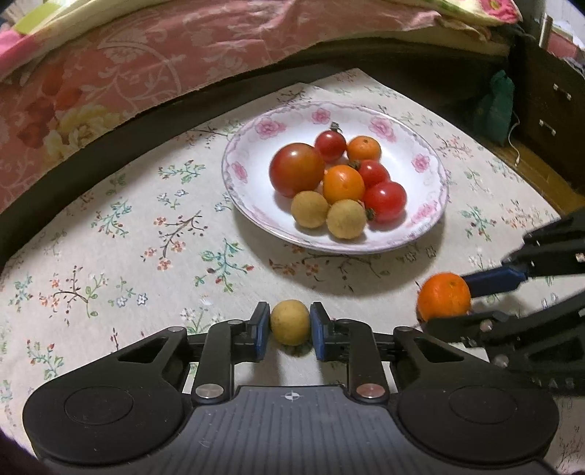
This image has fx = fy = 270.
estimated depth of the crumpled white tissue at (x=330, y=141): Can't see any crumpled white tissue
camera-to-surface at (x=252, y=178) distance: 8 in
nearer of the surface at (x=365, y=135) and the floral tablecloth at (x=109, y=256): The floral tablecloth at (x=109, y=256)
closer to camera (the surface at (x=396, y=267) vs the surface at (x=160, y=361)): The surface at (x=160, y=361)
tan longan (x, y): (x=290, y=322)
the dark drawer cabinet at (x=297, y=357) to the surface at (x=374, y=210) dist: Not in this picture
